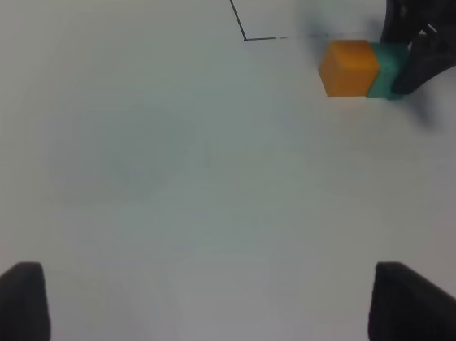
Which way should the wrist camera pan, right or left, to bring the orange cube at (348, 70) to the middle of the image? right
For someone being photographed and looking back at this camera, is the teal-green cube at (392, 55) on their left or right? left
